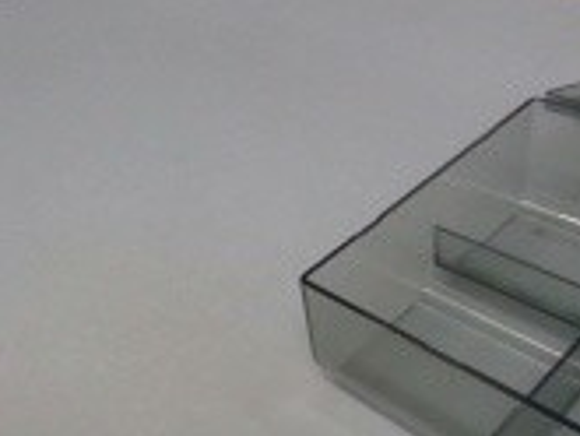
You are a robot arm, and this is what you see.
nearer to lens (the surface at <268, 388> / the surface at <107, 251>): surface at <268, 388>
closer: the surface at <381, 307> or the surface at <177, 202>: surface at <381, 307>
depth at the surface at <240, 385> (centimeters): 24.3
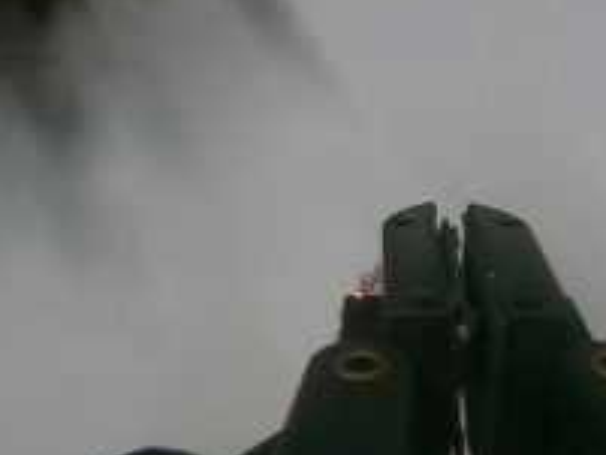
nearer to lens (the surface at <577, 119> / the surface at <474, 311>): surface at <474, 311>
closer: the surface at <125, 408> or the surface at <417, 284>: surface at <417, 284>
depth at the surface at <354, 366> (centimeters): 7.2
